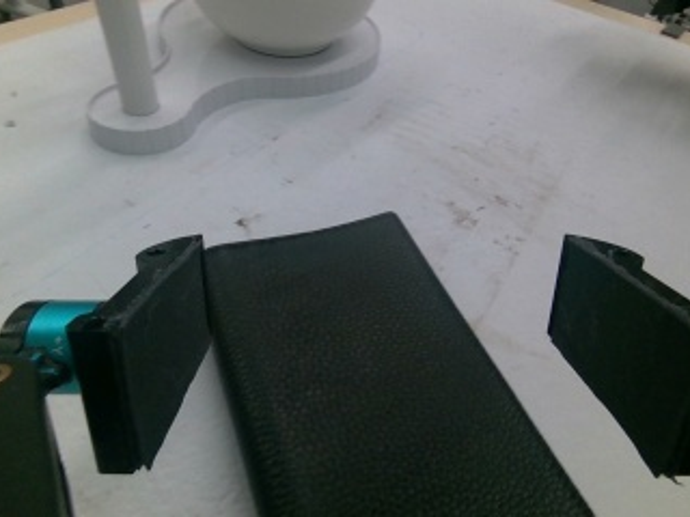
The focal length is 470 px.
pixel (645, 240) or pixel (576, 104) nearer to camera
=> Pixel (645, 240), by the look of it.
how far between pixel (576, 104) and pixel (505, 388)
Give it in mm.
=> About 293mm, straight-line.
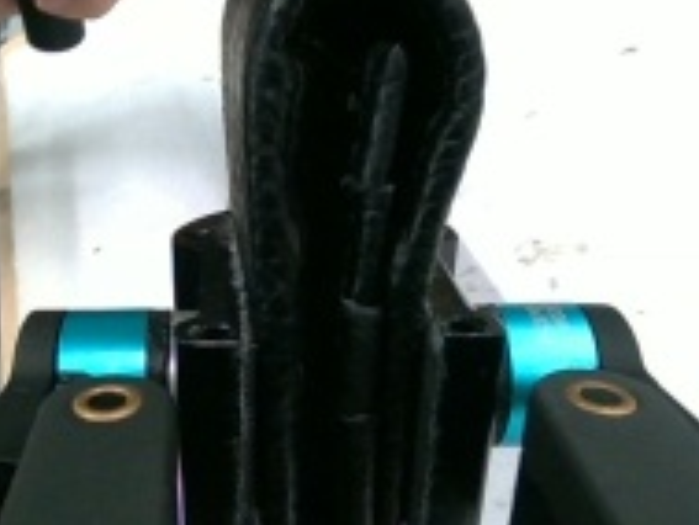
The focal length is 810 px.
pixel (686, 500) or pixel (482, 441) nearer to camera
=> Pixel (686, 500), by the look of it.
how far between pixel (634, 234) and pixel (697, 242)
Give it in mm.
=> About 17mm, straight-line.
